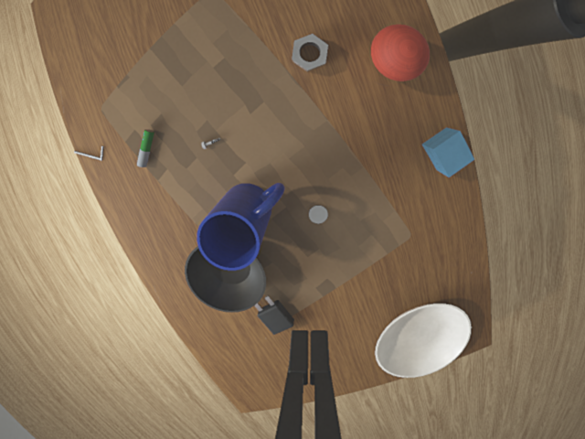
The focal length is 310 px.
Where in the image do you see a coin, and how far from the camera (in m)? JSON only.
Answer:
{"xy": [318, 214], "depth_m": 0.410}

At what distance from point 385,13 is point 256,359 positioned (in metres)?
0.567

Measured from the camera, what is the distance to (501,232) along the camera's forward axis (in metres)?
1.088

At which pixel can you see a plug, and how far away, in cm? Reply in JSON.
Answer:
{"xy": [274, 315], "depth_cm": 45.3}

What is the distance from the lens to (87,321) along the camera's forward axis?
139.7 cm

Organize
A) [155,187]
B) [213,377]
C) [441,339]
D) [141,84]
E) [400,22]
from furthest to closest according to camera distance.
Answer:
[213,377]
[441,339]
[155,187]
[141,84]
[400,22]

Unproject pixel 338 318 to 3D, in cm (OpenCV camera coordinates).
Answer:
(7.2, 15.6, 47.3)

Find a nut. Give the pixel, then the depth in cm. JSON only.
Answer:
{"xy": [312, 42], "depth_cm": 31.8}

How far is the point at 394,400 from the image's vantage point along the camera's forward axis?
147.4cm

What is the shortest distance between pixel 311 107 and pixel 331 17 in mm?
116

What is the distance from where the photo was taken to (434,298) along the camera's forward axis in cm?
45.3

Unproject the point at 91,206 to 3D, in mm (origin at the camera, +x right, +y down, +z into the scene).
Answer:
(-851, -56, 1146)

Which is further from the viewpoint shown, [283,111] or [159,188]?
[159,188]

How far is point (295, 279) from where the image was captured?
1.477 feet

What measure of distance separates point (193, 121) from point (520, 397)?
2.432 metres

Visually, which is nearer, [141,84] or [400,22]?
[400,22]

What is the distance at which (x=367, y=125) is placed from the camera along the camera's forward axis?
1.203 ft

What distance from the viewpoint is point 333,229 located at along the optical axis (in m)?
0.418

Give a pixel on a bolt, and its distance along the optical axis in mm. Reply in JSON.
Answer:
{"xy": [206, 144], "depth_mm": 379}

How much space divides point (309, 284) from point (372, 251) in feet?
0.342

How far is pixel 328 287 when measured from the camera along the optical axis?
1.484 feet

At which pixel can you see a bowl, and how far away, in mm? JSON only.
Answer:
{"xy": [225, 283], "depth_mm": 454}

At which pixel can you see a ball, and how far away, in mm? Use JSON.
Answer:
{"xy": [400, 52], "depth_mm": 274}
